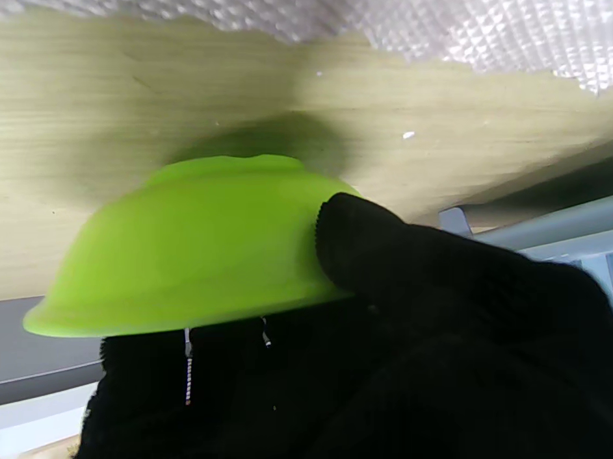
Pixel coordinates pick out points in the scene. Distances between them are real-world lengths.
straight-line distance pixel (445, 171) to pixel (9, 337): 50 cm
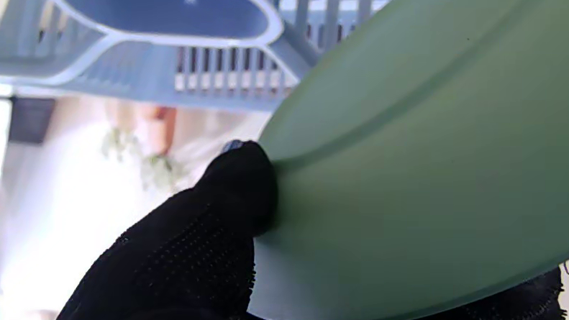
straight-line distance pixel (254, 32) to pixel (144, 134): 74 cm
